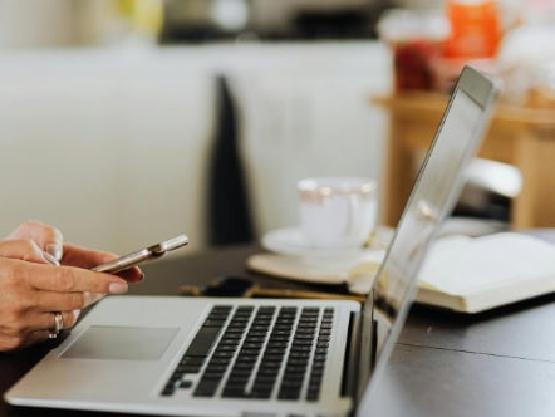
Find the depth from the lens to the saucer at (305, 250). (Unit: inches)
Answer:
Roughly 55.6 in
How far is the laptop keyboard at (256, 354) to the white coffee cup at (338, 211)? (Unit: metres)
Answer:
Roughly 0.350 m
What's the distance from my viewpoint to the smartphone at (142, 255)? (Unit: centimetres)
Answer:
Roughly 115.8 cm
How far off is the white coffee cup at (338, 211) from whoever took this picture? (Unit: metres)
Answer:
Roughly 1.403 m
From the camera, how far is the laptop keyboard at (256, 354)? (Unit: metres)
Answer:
Roughly 1.093 m
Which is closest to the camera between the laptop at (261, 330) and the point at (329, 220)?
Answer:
The laptop at (261, 330)
